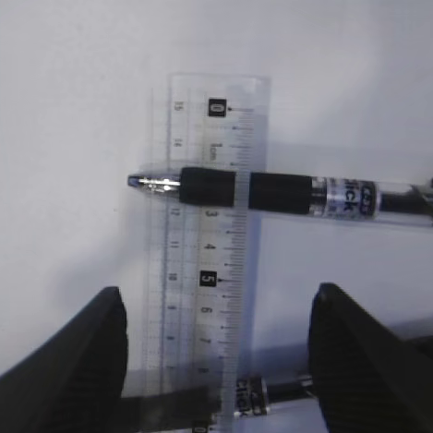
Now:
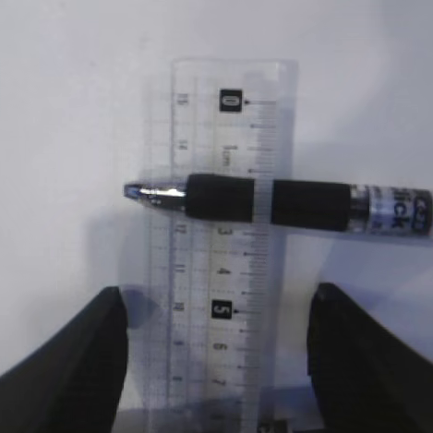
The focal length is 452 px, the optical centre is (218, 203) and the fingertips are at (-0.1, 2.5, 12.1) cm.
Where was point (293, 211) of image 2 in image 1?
[266, 198]
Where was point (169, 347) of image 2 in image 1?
[164, 311]
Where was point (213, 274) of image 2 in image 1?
[201, 249]
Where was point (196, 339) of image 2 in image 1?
[186, 304]
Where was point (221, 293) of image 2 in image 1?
[208, 265]
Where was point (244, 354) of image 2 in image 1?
[226, 316]
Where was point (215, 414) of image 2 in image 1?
[201, 367]
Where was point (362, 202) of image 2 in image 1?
[321, 191]
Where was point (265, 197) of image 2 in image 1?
[244, 185]
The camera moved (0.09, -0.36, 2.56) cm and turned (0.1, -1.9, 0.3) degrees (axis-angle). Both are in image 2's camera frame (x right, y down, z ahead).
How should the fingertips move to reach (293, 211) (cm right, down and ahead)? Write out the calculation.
In image 1: (266, 198)
Lens distortion: small
Corrected for the turn = (266, 198) rotated by (-0.1, 1.9, -0.3) degrees = (281, 198)
Parallax in y = 198 - 211 = -13 px
Pixels from centre = 198 - 203 = -5 px
Depth = (focal length × move down - pixels from centre × move ahead) / parallax = (452 × (-0.36) - (-5) × 2.56) / (-13) = (-162.72 - (-12.8)) / (-13) = -149.92 / (-13) = 11.5 cm
Right of the camera = (x - centre x) × depth / focal length = (293 - 218) × 11.5 / 452 = 1.9 cm
Down from the camera = (y - centre y) × depth / focal length = (211 - 203) × 11.5 / 452 = 0.2 cm
From the fingertips = (right, down, depth) - fingertips = (1.9, 0.2, 11.5) - (-0.1, 2.5, 12.1) = (2.0, -2.3, -0.6) cm
If I closed now, would that point be between the fingertips? no
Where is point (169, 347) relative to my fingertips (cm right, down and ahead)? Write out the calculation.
In image 1: (164, 311)
Lens distortion: small
Corrected for the turn = (164, 311) rotated by (-0.1, 1.9, -0.3) degrees = (180, 312)
Parallax in y = 312 - 347 = -35 px
Pixels from centre = 312 - 203 = 109 px
Depth = (focal length × move down - pixels from centre × move ahead) / parallax = (452 × (-0.36) - 109 × 2.56) / (-35) = (-162.72 - 279.04) / (-35) = -441.76 / (-35) = 12.6 cm
Right of the camera = (x - centre x) × depth / focal length = (169 - 218) × 12.6 / 452 = -1.4 cm
Down from the camera = (y - centre y) × depth / focal length = (347 - 203) × 12.6 / 452 = 4.0 cm
From the fingertips = (right, down, depth) - fingertips = (-1.4, 4.0, 12.6) - (-0.1, 2.5, 12.1) = (-1.3, 1.5, 0.5) cm
If I closed now, would that point be between the fingertips? maybe
